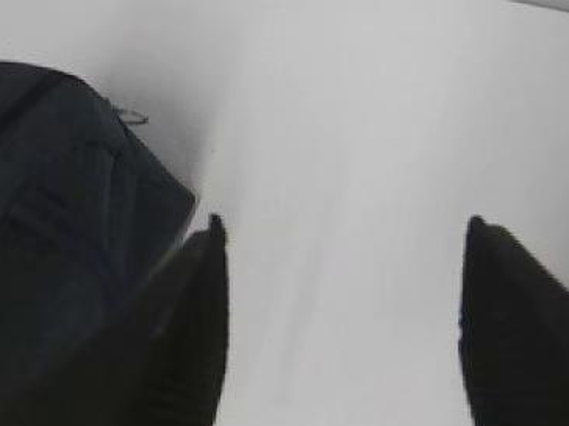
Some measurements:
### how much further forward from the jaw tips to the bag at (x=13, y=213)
Roughly 9.2 in.

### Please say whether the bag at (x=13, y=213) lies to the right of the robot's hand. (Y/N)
N

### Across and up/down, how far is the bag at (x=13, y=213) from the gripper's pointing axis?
6.3 in left, then 4.9 in down.

